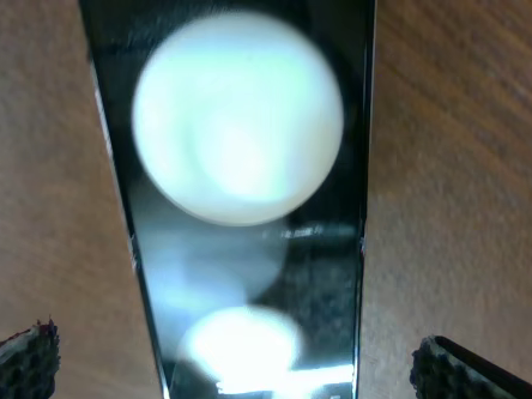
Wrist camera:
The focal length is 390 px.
what depth is the phone near (249,261) at
(in inches) Tell me briefly.
Answer:
Close to 4.8 in.
If I wanted my jaws lined up with the phone near (249,261), how far would I slide sideways? (in inches) Tell me briefly.
Answer:
Approximately 0.1 in right.
